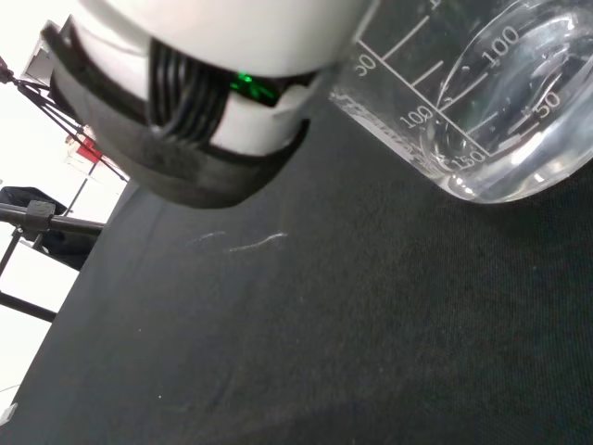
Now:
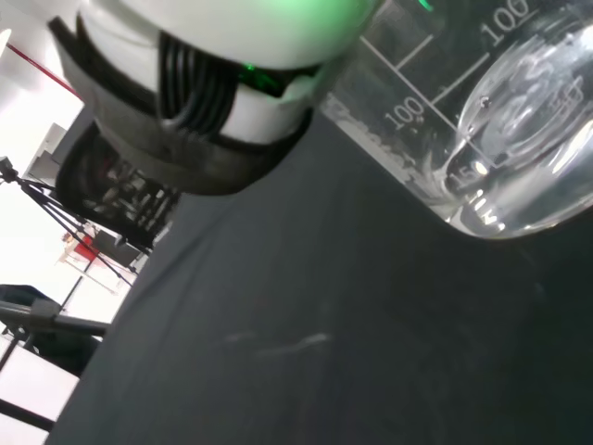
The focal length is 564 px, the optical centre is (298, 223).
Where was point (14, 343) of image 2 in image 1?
[15, 241]
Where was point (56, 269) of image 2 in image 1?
[59, 171]
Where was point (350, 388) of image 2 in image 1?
[299, 279]
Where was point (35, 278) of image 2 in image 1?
[39, 179]
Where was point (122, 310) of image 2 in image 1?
[116, 210]
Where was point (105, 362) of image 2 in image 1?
[99, 259]
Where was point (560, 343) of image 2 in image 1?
[468, 236]
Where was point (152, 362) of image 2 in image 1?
[139, 258]
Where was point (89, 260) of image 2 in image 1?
[93, 163]
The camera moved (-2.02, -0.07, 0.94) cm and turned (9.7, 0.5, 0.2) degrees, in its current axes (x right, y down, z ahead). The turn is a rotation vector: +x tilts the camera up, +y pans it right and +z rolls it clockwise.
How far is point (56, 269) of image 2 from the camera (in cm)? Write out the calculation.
In image 1: (59, 171)
Lens distortion: small
With the camera's turn undone = (59, 171) rotated by (-9.7, -0.5, -0.2) degrees = (53, 268)
Parallax in x = 53 - 56 = -3 px, too small to triangulate
Depth ≈ 593.9 cm
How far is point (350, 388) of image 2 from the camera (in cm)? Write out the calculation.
In image 1: (299, 279)
Lens distortion: small
With the camera's turn undone = (299, 279) rotated by (-9.7, -0.5, -0.2) degrees = (294, 378)
Parallax in x = 294 - 350 = -56 px
Pixels from centre = 294 - 298 = -4 px
Depth = (focal length × move right - pixels from centre × move ahead) / parallax = (564 × (-2.02) - (-4) × 0.94) / (-56) = (-1139.28 - (-3.76)) / (-56) = -1135.52 / (-56) = 20.3 cm
